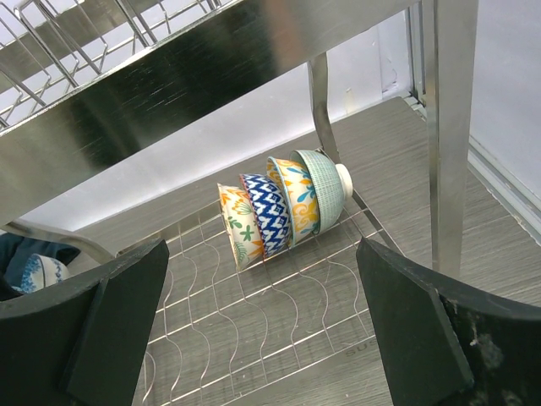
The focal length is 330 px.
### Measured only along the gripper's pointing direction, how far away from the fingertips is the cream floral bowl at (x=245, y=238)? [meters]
0.139m.

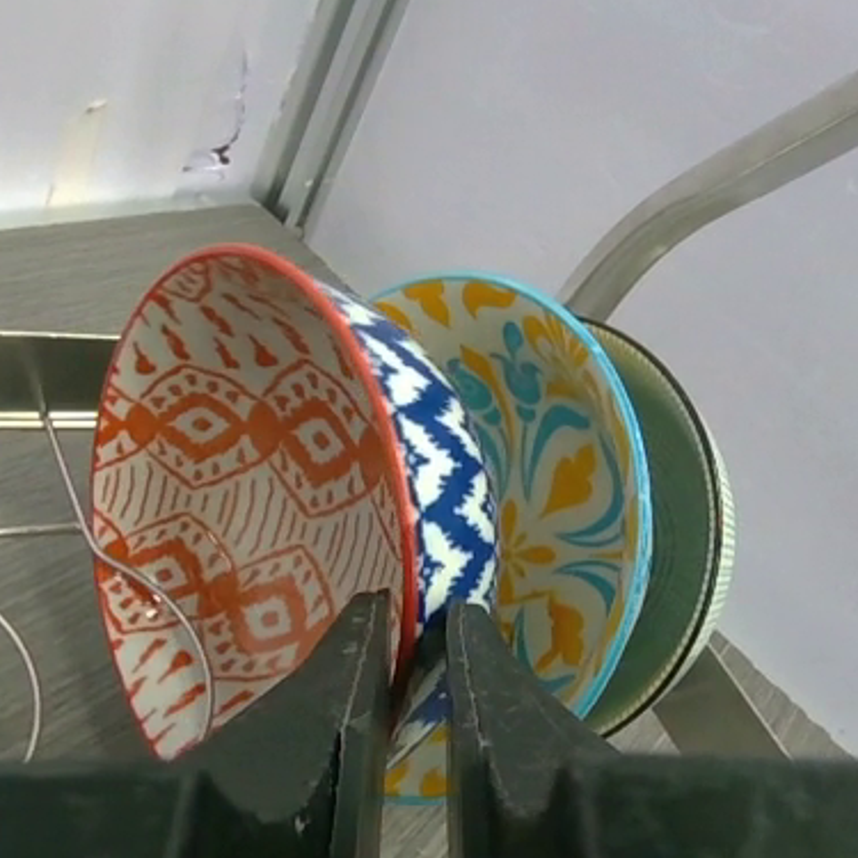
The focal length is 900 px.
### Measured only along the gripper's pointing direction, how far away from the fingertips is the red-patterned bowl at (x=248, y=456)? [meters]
0.060m.

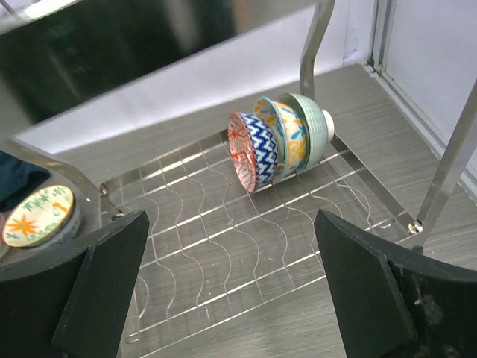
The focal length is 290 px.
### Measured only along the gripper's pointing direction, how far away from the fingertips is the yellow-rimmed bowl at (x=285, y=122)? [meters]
0.207m.

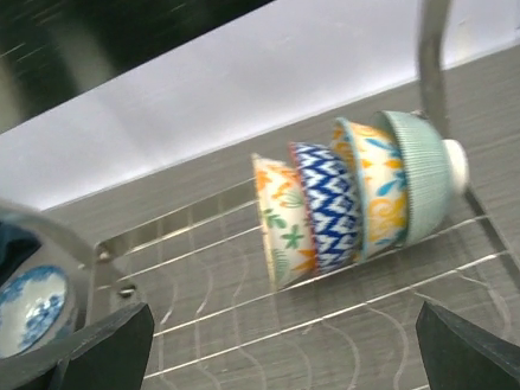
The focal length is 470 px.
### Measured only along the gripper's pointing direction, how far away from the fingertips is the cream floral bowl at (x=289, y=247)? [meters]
0.151m.

